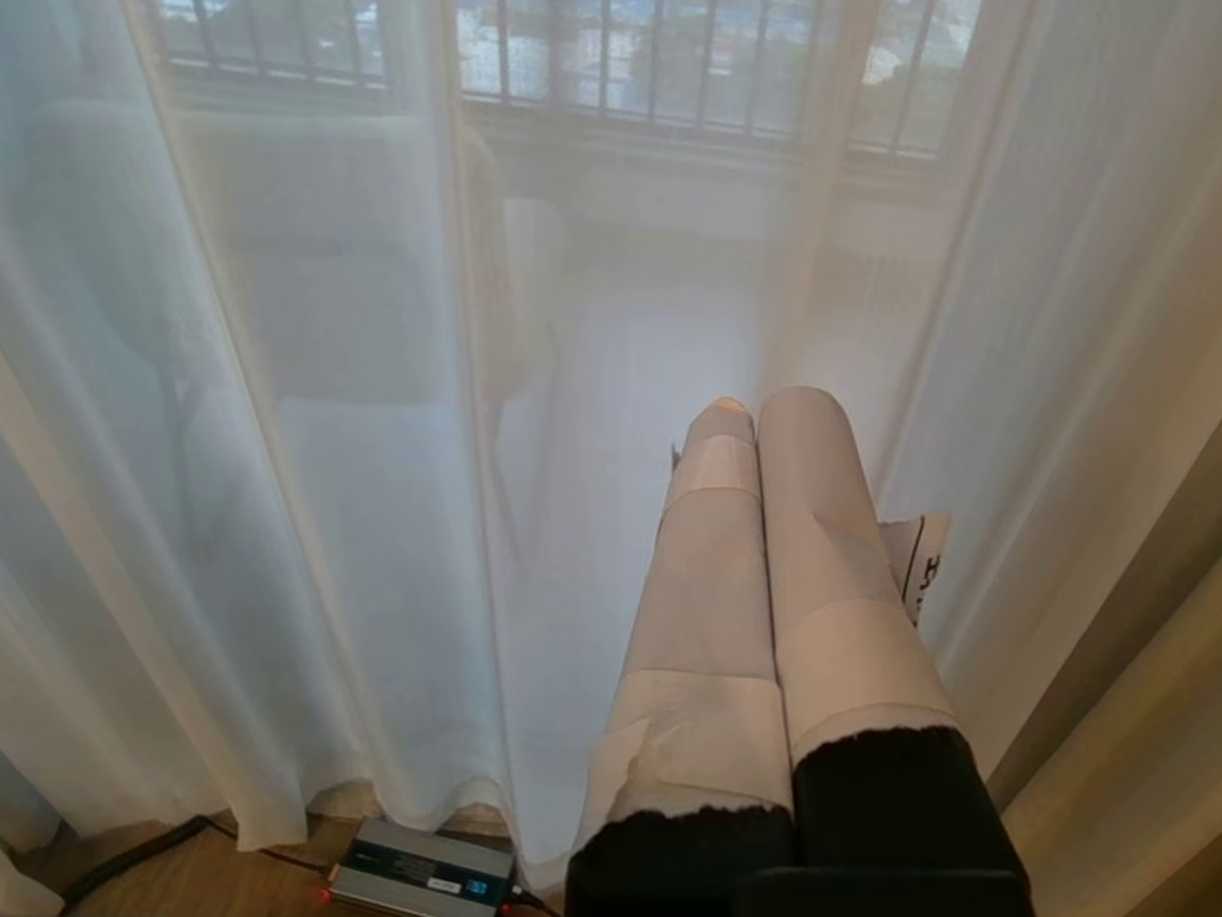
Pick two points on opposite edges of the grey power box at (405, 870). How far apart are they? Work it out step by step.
Physical span ≈ 22.3 cm
Edge pixels: (343, 855), (509, 897)
Apparent span = √((509 − 343)² + (897 − 855)²) = 171 px
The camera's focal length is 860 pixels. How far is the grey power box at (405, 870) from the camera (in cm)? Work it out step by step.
Depth = focal length × physical span / apparent span = 860 × 22.3 / 171 = 112.2 cm
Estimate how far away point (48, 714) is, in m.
0.895
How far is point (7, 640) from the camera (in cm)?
81.0
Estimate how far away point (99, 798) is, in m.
1.014
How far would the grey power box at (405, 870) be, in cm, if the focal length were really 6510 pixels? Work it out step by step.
Depth = focal length × physical span / apparent span = 6510 × 22.3 / 171 = 849.0 cm
